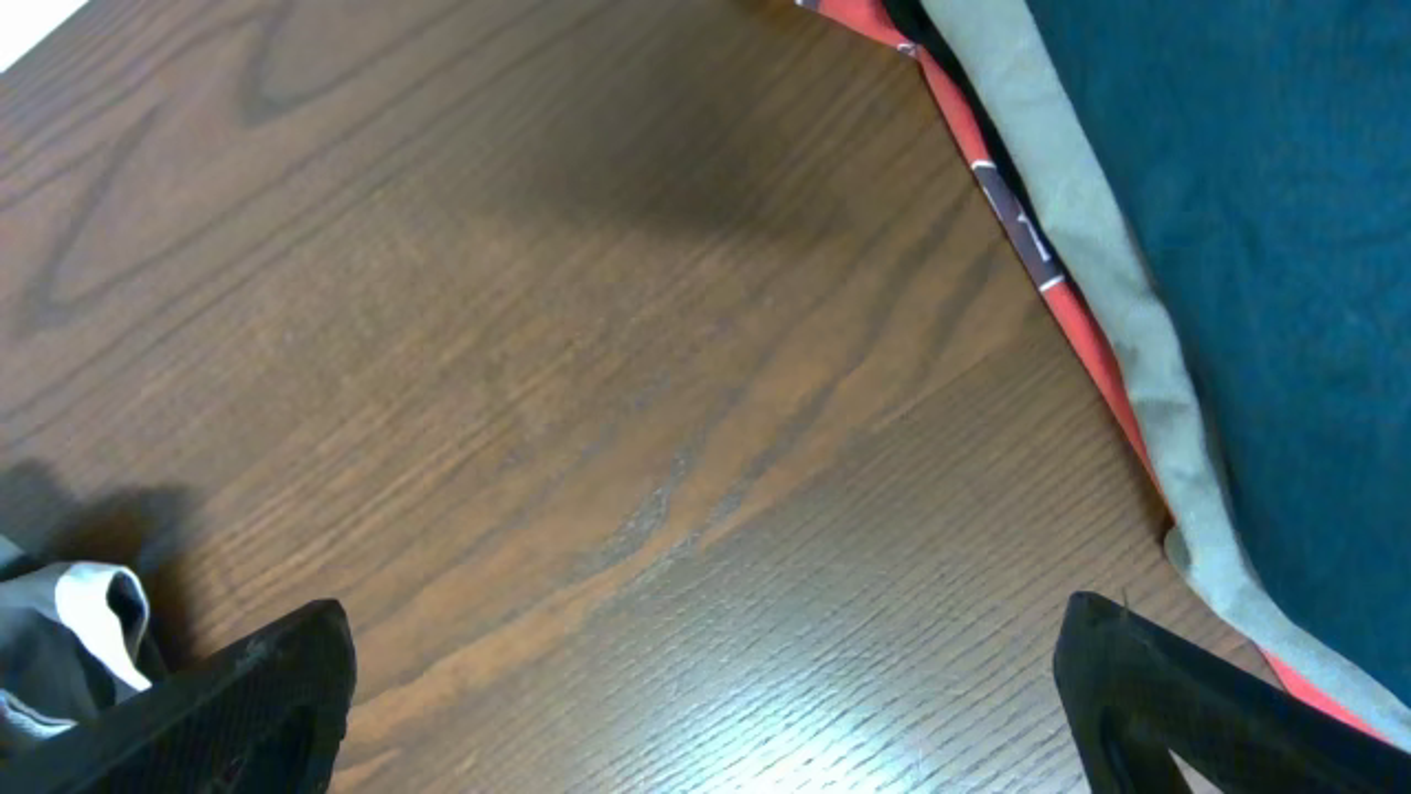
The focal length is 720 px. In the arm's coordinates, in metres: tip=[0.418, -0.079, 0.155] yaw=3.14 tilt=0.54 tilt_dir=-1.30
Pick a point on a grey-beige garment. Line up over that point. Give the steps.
Grey-beige garment: pixel (1105, 261)
Spot straight below the gripper: (773, 535)
Gap right in the image: about 0.100 m
Gap up in the image: about 0.086 m
Image right, in the arm's axes = (cos(yaw), sin(yaw)) = (cos(3.14), sin(3.14)) = (-1.000, 0.002)
Image up, in the arm's axes = (-sin(yaw), cos(yaw)) = (-0.002, -1.000)
Move = gap right * image right + gap up * image up = 0.100 * (-1.000, 0.002) + 0.086 * (-0.002, -1.000) = (-0.100, -0.086) m
New position = tip + move = (0.418, -0.079) + (-0.100, -0.086) = (0.318, -0.165) m
Length of the move = sqrt((-0.100)^2 + (-0.086)^2) = 0.132 m
Already lined up (within 0.02 m)? 0.132 >= 0.02, so no
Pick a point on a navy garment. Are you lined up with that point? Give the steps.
Navy garment: pixel (1242, 95)
Spot straight below the gripper: (773, 535)
Gap right in the image: about 0.129 m
Gap up in the image: about 0.125 m
Image right, in the arm's axes = (cos(yaw), sin(yaw)) = (cos(3.14), sin(3.14)) = (-1.000, 0.002)
Image up, in the arm's axes = (-sin(yaw), cos(yaw)) = (-0.002, -1.000)
Move = gap right * image right + gap up * image up = 0.129 * (-1.000, 0.002) + 0.125 * (-0.002, -1.000) = (-0.129, -0.125) m
New position = tip + move = (0.418, -0.079) + (-0.129, -0.125) = (0.289, -0.204) m
Length of the move = sqrt((-0.129)^2 + (-0.125)^2) = 0.180 m
Lined up (within 0.02 m)? 0.180 >= 0.02, so no
